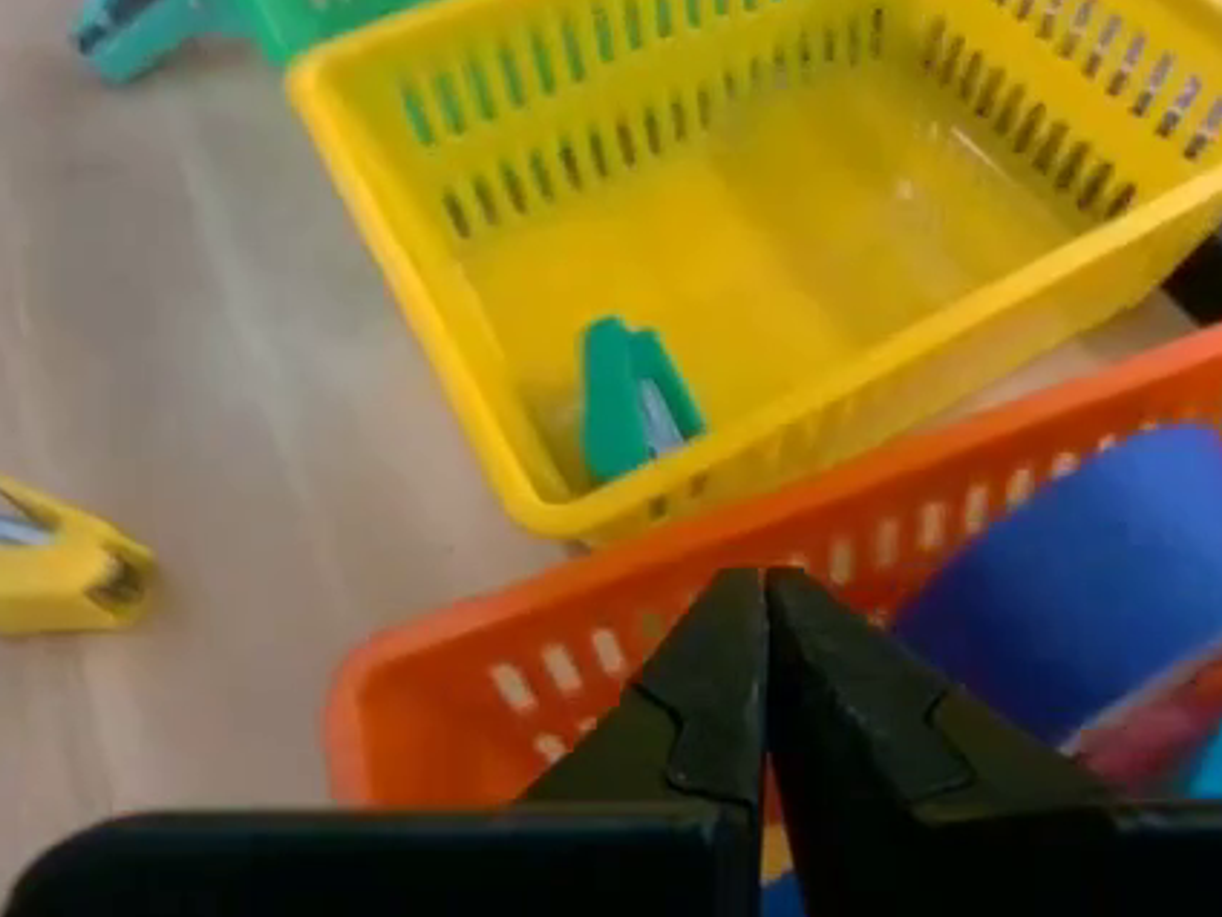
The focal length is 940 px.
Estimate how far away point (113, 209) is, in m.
0.24
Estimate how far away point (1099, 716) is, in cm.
10.5
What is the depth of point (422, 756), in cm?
11.8
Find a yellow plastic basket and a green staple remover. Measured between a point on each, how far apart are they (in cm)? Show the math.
Yellow plastic basket: pixel (606, 96), depth ≈ 20.4 cm
Green staple remover: pixel (629, 396), depth ≈ 17.7 cm
Difference across the image ≈ 6.7 cm
Depth difference = 20.4 - 17.7 = 2.7 cm
Straight-line distance = √(difference across the image² + depth difference²) = √(6.7² + 2.7²) = 7.2 cm
